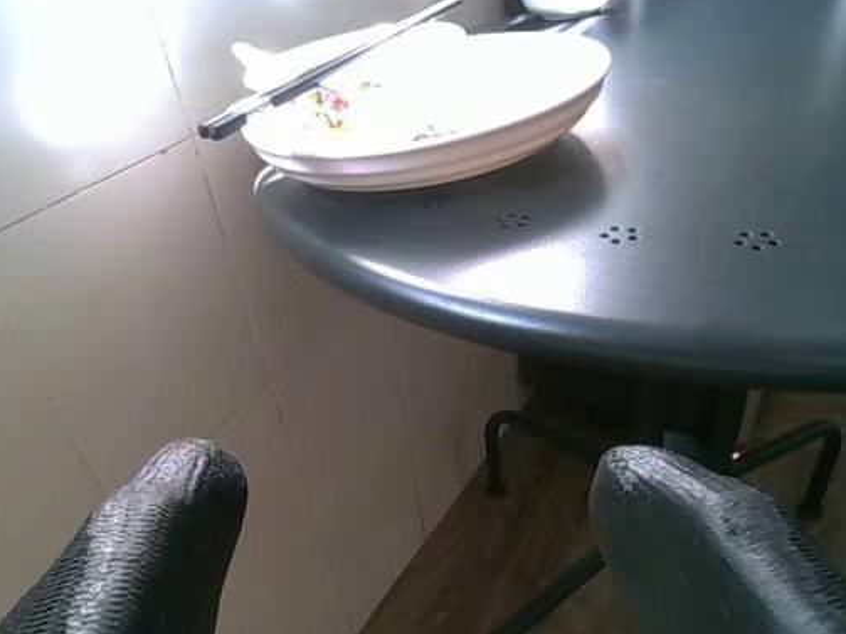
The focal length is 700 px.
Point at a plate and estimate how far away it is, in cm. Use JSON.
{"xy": [495, 95], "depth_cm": 45.3}
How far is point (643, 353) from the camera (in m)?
0.239
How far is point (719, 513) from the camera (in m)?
0.075
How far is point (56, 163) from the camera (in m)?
0.453
